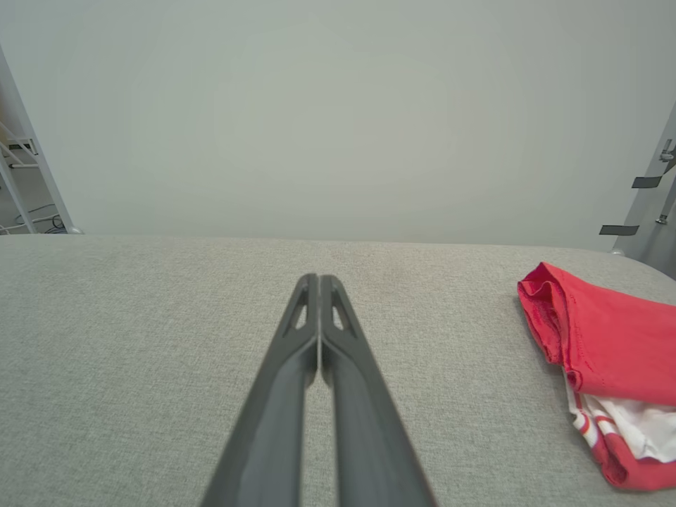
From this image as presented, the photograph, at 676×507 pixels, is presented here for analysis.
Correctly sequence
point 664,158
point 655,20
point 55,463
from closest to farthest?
point 55,463, point 655,20, point 664,158

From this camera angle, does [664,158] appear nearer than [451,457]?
No

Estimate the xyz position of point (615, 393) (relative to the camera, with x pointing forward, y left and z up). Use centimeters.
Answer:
(23.2, -17.8, -9.0)

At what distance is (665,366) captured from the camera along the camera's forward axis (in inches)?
9.87

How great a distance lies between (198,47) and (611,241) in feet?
2.742

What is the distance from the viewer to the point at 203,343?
0.947ft

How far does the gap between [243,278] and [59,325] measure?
0.600 feet

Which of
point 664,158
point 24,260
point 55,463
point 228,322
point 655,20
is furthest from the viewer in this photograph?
point 664,158

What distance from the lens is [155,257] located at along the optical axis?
0.423 metres

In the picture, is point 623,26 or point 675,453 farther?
point 623,26

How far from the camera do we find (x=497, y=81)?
56.0cm

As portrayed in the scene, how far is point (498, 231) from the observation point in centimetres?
69.4

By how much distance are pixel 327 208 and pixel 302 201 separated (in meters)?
0.053

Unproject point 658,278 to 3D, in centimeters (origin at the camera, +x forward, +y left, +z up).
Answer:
(42.3, -37.2, -2.9)

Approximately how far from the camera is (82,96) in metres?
0.619

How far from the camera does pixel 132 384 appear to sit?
25.2 centimetres

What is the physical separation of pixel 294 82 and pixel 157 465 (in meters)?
0.567

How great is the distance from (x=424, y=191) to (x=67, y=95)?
2.374 ft

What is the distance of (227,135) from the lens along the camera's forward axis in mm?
635

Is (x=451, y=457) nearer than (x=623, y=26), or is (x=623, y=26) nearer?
(x=451, y=457)

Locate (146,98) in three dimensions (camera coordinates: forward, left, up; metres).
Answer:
(0.612, 0.359, 0.292)

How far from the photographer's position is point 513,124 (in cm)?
59.1

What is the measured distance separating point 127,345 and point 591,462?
13.74 inches
